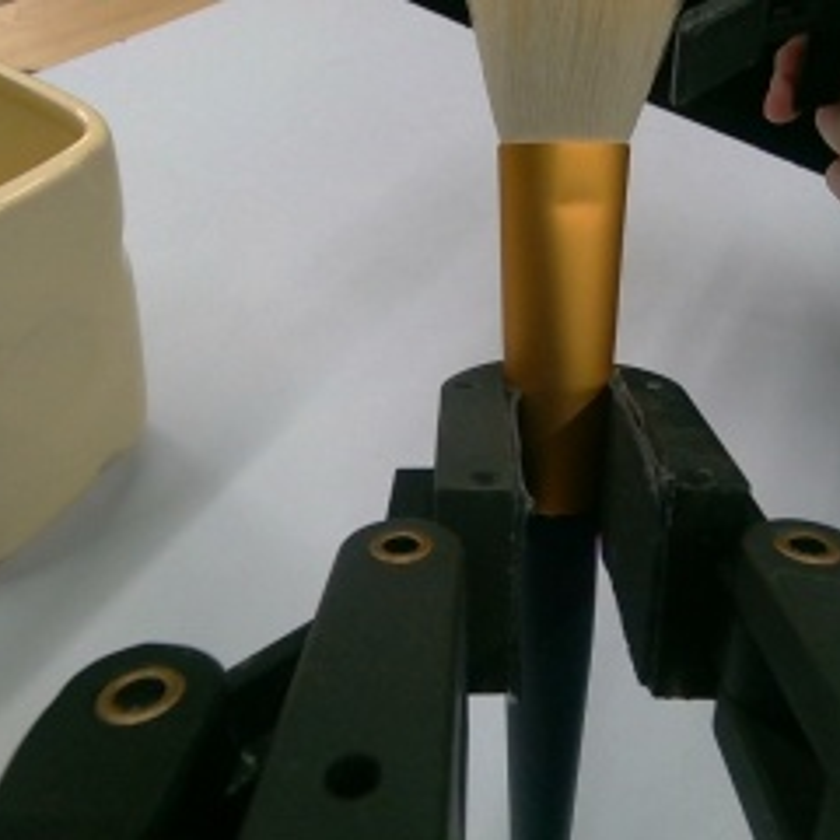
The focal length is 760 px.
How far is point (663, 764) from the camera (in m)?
0.221
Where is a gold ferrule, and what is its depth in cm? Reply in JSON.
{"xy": [565, 180], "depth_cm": 7.7}
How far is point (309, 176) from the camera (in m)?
0.375
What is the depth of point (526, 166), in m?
0.077
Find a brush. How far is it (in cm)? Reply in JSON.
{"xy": [568, 50], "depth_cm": 7.4}
